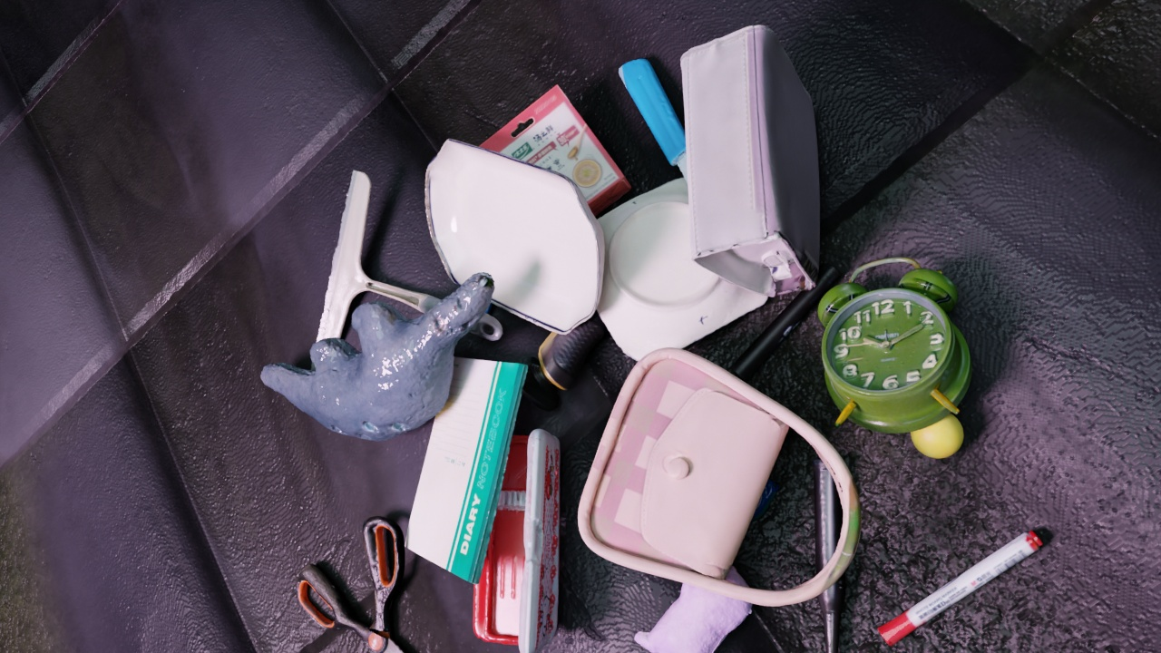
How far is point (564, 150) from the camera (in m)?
0.85
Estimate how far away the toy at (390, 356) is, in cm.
87.5
